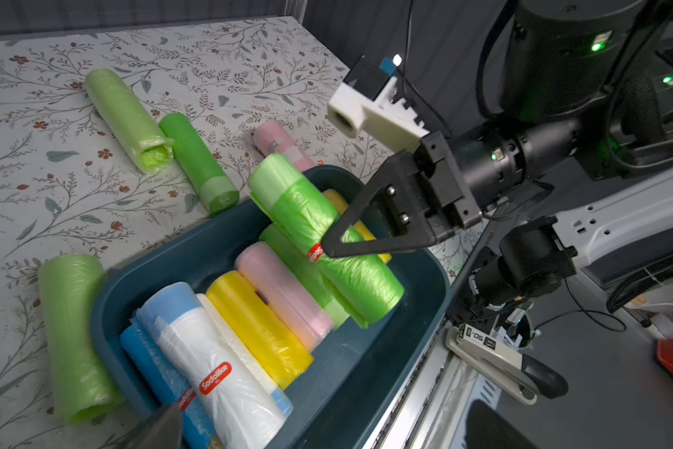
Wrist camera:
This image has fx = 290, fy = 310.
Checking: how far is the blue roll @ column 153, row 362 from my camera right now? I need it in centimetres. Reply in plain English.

The depth of the blue roll @ column 153, row 362 is 24 centimetres.

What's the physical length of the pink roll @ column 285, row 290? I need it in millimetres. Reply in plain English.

The maximum extent of the pink roll @ column 285, row 290 is roughly 126 millimetres.

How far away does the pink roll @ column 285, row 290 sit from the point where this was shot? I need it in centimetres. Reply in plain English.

The distance from the camera to the pink roll @ column 285, row 290 is 32 centimetres.

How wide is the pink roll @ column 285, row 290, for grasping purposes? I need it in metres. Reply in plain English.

Measured across, the pink roll @ column 285, row 290 comes to 0.04 metres.

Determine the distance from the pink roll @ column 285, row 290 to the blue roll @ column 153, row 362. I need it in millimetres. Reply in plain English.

Between the pink roll @ column 285, row 290 and the blue roll @ column 153, row 362, the distance is 134 millimetres.

